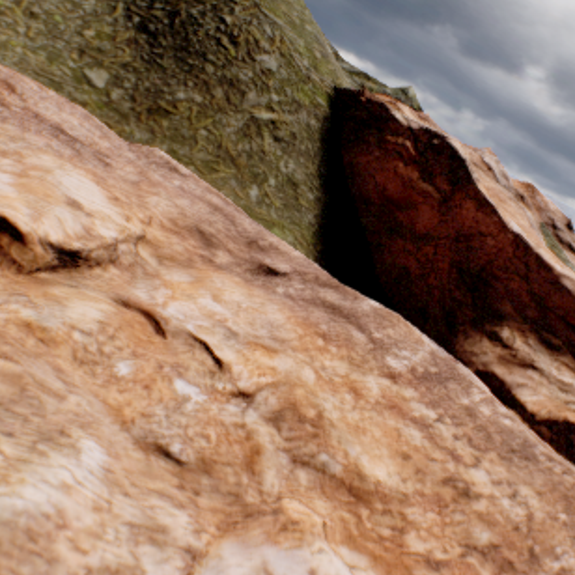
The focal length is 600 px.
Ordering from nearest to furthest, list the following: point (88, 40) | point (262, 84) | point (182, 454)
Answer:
point (182, 454) < point (88, 40) < point (262, 84)

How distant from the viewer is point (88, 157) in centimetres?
2323

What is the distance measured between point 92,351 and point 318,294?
895 cm

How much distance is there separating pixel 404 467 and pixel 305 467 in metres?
2.84

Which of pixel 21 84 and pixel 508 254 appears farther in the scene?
pixel 508 254

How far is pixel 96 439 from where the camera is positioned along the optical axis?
537 inches

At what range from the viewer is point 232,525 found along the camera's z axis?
44.0 feet

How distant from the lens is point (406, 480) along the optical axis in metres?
16.1

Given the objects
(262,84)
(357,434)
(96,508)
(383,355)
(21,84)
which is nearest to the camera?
(96,508)

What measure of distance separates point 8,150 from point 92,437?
1175 centimetres

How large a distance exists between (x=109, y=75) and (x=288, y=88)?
10881 millimetres

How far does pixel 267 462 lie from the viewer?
15.3 meters

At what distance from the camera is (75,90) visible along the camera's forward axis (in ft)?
97.5

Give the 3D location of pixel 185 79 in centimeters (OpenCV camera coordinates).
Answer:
(-545, -1162, 3320)

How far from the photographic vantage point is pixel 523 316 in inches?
1316

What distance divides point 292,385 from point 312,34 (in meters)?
32.9

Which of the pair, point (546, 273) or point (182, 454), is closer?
point (182, 454)

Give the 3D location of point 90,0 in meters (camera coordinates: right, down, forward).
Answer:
(-11.27, -16.83, 35.35)

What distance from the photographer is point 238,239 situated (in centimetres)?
2427

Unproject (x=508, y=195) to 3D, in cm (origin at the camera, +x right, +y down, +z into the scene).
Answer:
(1744, -729, 4447)

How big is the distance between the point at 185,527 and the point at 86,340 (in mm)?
5750

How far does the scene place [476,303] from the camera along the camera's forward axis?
33017 millimetres

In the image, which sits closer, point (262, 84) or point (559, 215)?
point (262, 84)
